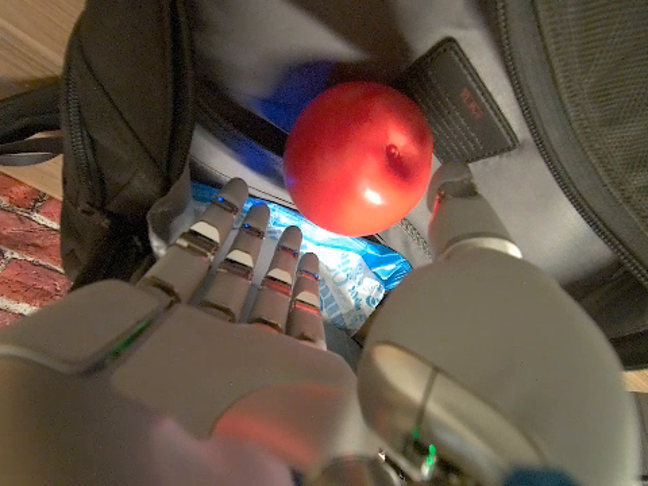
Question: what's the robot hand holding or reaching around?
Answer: a shiny round red fruit

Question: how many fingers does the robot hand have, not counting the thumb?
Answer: four

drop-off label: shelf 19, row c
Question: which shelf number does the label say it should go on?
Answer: shelf 19

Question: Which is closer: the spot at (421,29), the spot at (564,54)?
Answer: Of the spot at (421,29) and the spot at (564,54), the lower depth value goes to the spot at (564,54).

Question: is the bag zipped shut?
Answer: no

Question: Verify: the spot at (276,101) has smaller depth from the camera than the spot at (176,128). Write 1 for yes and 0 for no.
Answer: 0

